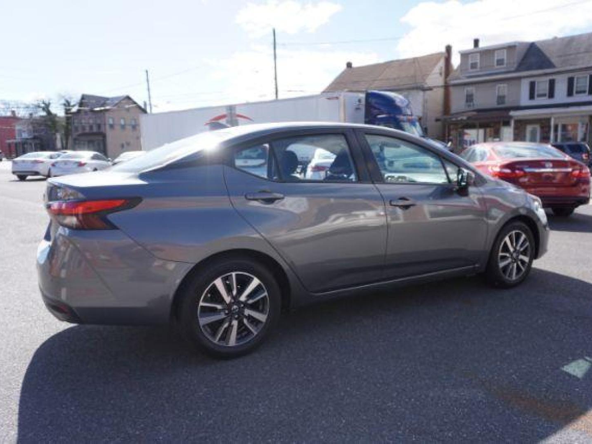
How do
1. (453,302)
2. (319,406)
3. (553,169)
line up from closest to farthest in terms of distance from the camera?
(319,406), (453,302), (553,169)

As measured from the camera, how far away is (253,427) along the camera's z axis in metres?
2.56

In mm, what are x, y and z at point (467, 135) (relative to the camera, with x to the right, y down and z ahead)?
(12562, -6362, 35453)

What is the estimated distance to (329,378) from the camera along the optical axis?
3.05 meters

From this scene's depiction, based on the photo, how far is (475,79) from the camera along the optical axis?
1387 inches

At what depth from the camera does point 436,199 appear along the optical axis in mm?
4094

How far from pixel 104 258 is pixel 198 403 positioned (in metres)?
1.03

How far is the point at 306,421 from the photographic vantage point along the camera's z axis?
2597 mm

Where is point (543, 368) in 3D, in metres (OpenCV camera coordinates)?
(1.60, 0.94, 3.11)

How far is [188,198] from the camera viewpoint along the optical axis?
10.3 ft

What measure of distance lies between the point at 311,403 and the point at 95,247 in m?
1.57

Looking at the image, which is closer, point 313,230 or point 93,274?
point 93,274

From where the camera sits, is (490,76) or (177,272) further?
(490,76)

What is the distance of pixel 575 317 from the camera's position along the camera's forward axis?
13.0ft

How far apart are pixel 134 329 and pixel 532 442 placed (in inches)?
116

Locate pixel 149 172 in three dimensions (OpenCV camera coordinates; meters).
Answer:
(-0.96, -0.33, 3.22)

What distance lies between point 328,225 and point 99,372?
6.04ft

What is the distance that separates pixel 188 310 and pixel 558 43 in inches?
1481

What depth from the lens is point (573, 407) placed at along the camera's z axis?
2676 mm

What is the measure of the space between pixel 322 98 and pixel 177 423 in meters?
14.7

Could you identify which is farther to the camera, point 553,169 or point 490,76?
point 490,76

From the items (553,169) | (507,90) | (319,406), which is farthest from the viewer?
(507,90)

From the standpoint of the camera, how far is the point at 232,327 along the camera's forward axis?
333cm
